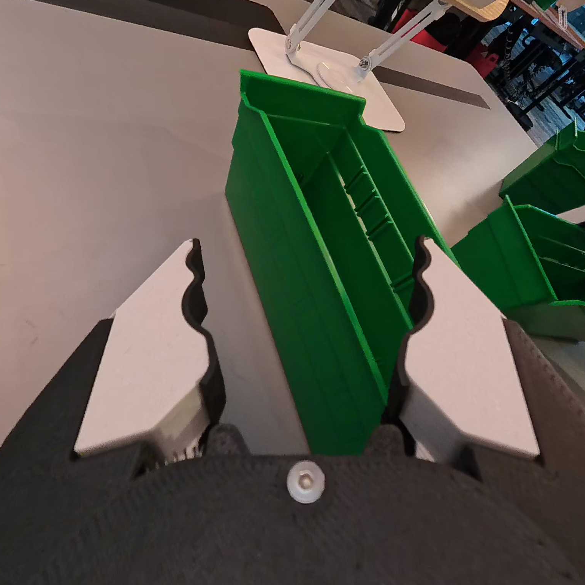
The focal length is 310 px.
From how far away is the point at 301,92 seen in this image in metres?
0.20

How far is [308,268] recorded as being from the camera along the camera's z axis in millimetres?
164

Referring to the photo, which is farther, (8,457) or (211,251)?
(211,251)

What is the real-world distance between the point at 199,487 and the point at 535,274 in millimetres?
301

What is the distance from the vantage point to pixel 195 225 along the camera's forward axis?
0.24 m

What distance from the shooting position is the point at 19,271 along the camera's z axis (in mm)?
185

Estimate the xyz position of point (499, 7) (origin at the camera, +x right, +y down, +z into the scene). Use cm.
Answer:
(26.4, -36.5, 34.9)

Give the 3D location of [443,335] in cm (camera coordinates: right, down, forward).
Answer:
(4.0, 1.0, 8.0)

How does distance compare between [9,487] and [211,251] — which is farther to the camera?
[211,251]

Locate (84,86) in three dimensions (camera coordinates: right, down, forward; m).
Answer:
(-0.170, -0.171, 0.248)

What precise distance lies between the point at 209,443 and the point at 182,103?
12.58 inches

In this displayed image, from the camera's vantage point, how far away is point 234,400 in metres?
0.20

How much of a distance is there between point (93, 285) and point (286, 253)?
12.1 centimetres

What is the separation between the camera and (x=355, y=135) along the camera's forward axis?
235 mm

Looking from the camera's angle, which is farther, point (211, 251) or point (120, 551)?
point (211, 251)

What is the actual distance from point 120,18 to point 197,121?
0.14 m

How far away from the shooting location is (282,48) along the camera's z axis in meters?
0.39

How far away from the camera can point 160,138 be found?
26.0 cm

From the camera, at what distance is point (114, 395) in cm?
7.1

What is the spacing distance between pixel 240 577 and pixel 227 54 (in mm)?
445

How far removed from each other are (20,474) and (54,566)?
0.02m
